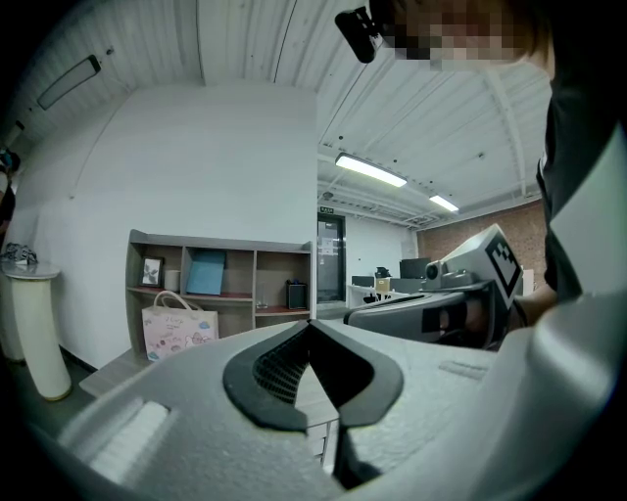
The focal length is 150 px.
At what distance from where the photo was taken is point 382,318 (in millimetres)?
101

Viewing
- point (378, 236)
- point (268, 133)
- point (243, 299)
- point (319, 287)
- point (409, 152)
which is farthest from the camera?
point (378, 236)

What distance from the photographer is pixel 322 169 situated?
239.1 centimetres

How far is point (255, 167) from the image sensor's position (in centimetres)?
79.2

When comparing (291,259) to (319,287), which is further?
(319,287)

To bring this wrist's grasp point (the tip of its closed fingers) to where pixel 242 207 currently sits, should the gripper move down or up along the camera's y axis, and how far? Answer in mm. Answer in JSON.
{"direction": "up", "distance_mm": 267}

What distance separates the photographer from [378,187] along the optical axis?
289.2 cm

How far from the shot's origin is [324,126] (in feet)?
5.077

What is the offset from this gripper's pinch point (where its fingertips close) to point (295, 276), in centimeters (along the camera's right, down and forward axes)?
(-8.6, 10.3, 67.4)

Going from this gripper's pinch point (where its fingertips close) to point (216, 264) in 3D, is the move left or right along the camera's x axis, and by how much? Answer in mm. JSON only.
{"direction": "left", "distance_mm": 455}

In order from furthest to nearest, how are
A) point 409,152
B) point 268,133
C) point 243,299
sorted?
point 409,152, point 268,133, point 243,299

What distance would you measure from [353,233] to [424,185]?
2157 millimetres

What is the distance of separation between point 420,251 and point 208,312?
19.682 feet

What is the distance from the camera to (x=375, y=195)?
3032 mm

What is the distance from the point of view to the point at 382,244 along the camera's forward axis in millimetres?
4299

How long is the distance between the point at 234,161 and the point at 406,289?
2.790 metres

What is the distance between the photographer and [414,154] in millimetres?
1795

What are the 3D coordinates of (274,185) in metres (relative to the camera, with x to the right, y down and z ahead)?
(-0.204, -0.364, 0.815)

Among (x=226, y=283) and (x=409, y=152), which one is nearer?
(x=226, y=283)

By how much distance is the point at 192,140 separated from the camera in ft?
2.234

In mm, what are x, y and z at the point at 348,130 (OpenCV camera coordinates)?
(495, -1510, 1581)

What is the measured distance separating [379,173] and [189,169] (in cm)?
208.5

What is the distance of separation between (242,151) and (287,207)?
0.478m

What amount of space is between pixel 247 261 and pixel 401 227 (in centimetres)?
530.2

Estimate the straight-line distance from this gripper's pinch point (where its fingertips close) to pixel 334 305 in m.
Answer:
3.792

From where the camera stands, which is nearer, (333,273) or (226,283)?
(226,283)

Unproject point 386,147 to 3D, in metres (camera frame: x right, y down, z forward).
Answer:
(1.122, -1.473, 1.780)
